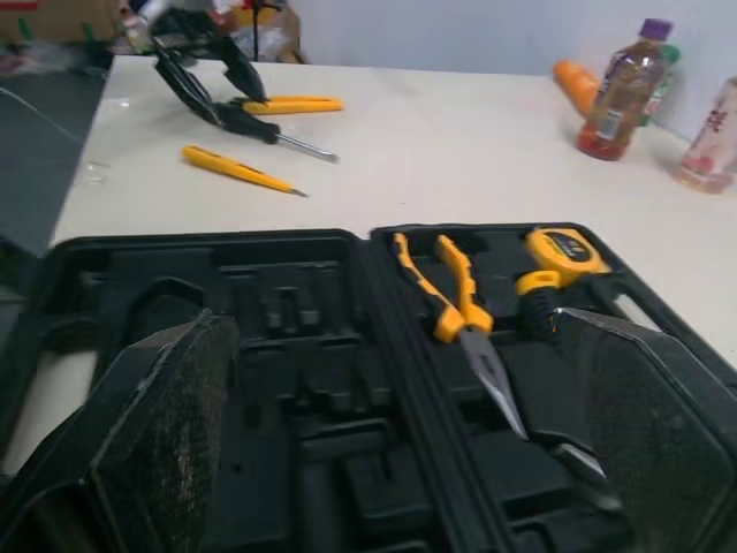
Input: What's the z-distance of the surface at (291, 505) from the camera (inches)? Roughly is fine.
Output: 7 in
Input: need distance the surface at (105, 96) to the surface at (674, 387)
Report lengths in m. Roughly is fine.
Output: 0.61 m
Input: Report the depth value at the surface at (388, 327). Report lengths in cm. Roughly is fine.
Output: 26 cm
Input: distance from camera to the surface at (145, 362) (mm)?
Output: 69 mm
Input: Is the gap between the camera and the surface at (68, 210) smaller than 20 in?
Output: Yes
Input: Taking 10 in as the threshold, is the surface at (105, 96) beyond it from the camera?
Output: Yes
